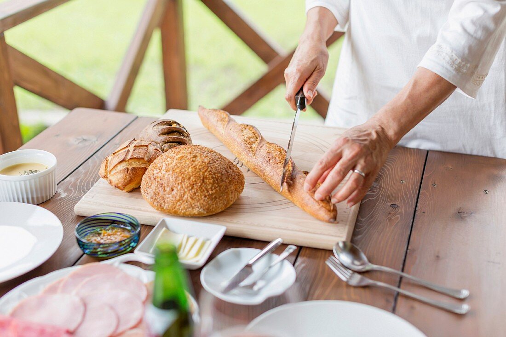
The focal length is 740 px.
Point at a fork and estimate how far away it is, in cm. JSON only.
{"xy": [369, 282], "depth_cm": 88.7}
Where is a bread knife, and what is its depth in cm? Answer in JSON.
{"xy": [292, 134], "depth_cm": 109.5}
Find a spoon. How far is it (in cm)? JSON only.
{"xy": [364, 265], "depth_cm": 91.2}
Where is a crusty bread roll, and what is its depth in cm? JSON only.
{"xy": [266, 161], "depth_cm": 113.1}
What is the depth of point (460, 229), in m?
1.011
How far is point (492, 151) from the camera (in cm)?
129.4
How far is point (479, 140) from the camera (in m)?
1.302
